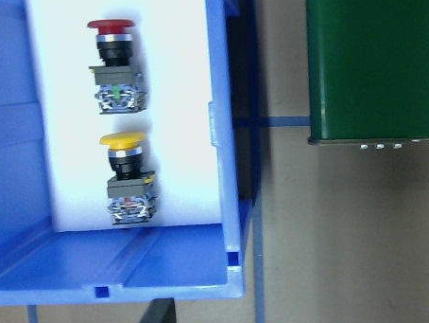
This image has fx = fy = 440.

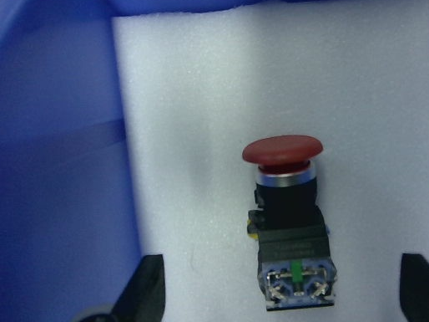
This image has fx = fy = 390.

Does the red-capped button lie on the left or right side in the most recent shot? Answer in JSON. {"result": "right"}
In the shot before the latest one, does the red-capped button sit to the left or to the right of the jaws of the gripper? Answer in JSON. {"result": "left"}
